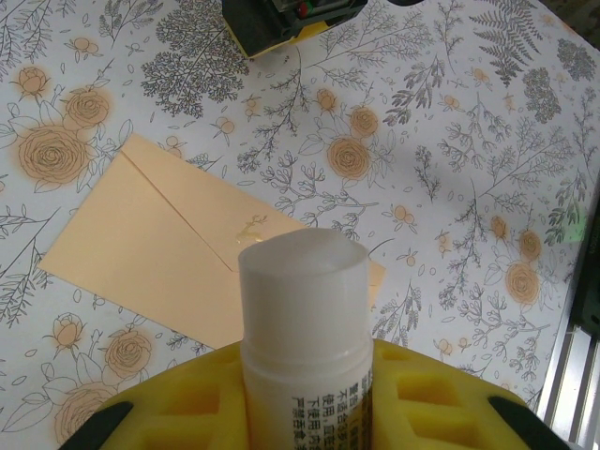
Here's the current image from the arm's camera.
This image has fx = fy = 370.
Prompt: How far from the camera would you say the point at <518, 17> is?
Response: approx. 42.9 centimeters

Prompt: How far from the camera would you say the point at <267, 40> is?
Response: approx. 24.4 centimeters

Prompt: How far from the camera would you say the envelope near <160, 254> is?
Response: approx. 25.0 centimeters

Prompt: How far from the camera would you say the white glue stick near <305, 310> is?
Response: approx. 5.7 centimeters

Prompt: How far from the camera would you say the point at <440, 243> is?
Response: approx. 32.2 centimeters

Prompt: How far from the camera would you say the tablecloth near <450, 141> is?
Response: approx. 35.3 centimeters

